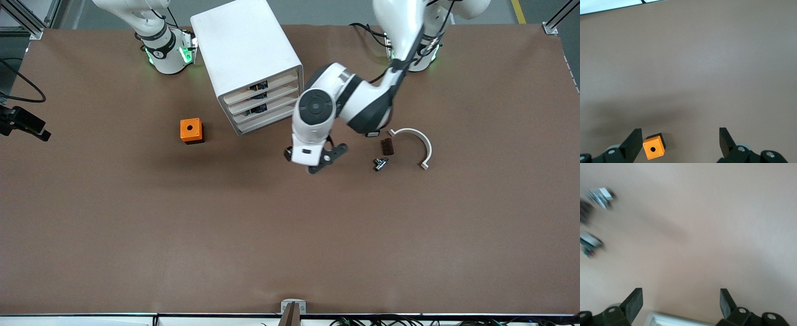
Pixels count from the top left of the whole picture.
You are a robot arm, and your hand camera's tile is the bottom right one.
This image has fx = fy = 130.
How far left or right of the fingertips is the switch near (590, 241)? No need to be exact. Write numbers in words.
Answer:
two hundred fifty-seven millimetres left
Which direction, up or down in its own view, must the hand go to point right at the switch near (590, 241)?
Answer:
up
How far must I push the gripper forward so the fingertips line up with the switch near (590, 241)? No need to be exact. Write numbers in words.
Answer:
one hundred ninety-one millimetres
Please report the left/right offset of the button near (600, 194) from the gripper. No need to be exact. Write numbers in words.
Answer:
two hundred eleven millimetres left
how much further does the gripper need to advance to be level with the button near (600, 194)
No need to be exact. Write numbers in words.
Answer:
one hundred seventy-six millimetres
